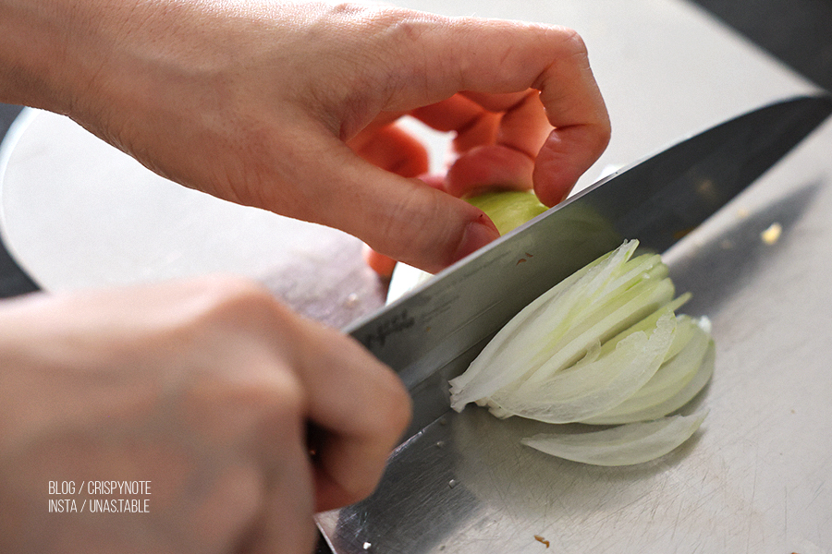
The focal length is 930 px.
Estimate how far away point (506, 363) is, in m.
0.259
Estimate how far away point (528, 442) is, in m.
0.262
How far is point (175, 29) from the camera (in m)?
0.260
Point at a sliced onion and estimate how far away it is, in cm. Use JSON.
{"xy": [598, 355], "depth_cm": 26.8}
